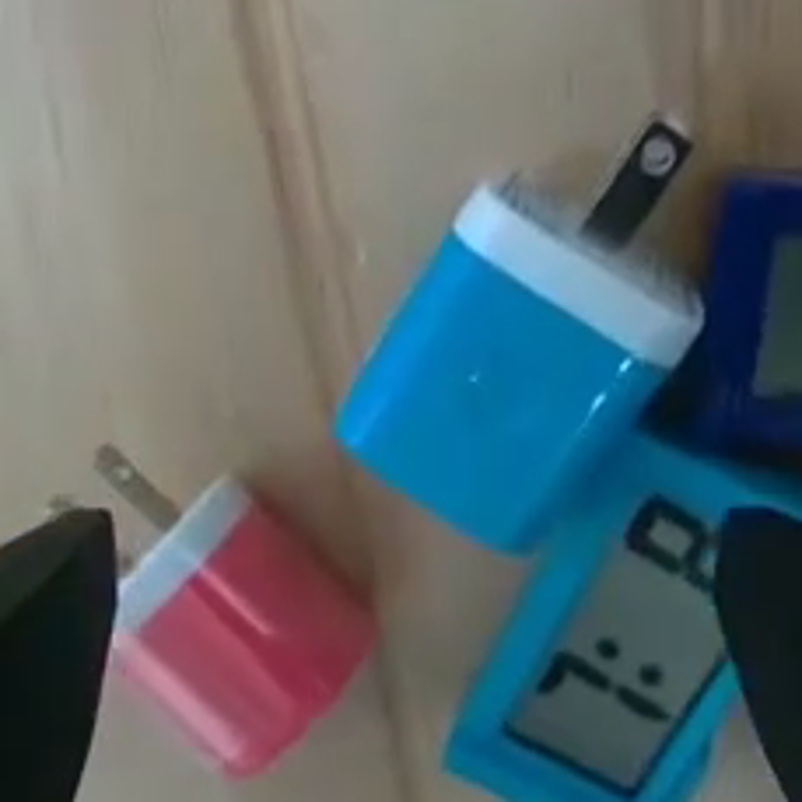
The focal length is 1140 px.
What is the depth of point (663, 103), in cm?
15.4
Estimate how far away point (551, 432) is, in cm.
13.9
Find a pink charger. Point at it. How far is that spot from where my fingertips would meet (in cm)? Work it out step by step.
Where the fingertips would meet: at (423, 548), depth ≈ 11.0 cm
Pink charger: at (243, 625), depth ≈ 16.3 cm
Ahead = object depth - fingertip depth = 16.3 - 11.0 = 5.3 cm
Right of the fingertips ≈ -2.1 cm
Down from the fingertips ≈ 2.0 cm
Straight-line distance = sqrt(ahead^2 + right^2 + down^2) = sqrt(5.3^2 + (-2.1)^2 + 2.0^2) = 6.0 cm
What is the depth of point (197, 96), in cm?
17.2
